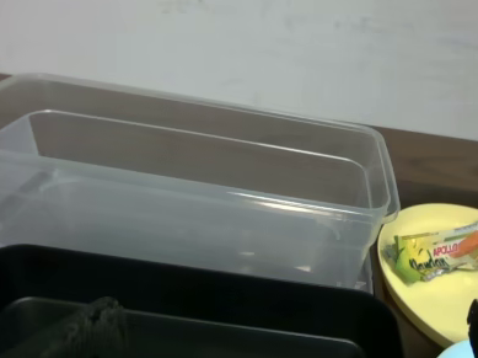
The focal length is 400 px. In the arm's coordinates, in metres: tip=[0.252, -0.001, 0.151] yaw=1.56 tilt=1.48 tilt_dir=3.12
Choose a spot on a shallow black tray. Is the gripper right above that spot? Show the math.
Shallow black tray: at (237, 335)
Going straight down, the gripper lands: below the picture
Gap right in the picture ~ -0.015 m
Gap up in the picture ~ 0.113 m
Picture right, in the arm's axes = (cos(yaw), sin(yaw)) = (cos(1.56), sin(1.56)) = (0.011, 1.000)
Picture up, in the arm's axes = (-sin(yaw), cos(yaw)) = (-1.000, 0.011)
Move = gap right * picture right + gap up * picture up = -0.015 * (0.011, 1.000) + 0.113 * (-1.000, 0.011) = (-0.113, -0.014) m
New position = tip + move = (0.252, -0.001) + (-0.113, -0.014) = (0.139, -0.015) m
Distance to move = sqrt((-0.113)**2 + (-0.014)**2) = 0.114 m
Lined up (within 0.02 m)? 0.114 >= 0.02, so no
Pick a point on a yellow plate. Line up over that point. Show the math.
Yellow plate: at (434, 300)
Going straight down, the gripper lands: below the picture
Gap right in the picture ~ 0.139 m
Gap up in the picture ~ 0.162 m
Picture right, in the arm's axes = (cos(yaw), sin(yaw)) = (cos(1.56), sin(1.56)) = (0.011, 1.000)
Picture up, in the arm's axes = (-sin(yaw), cos(yaw)) = (-1.000, 0.011)
Move = gap right * picture right + gap up * picture up = 0.139 * (0.011, 1.000) + 0.162 * (-1.000, 0.011) = (-0.160, 0.141) m
New position = tip + move = (0.252, -0.001) + (-0.160, 0.141) = (0.092, 0.140) m
Distance to move = sqrt((-0.160)**2 + 0.141**2) = 0.213 m
Already lined up (within 0.02 m)? 0.213 >= 0.02, so no
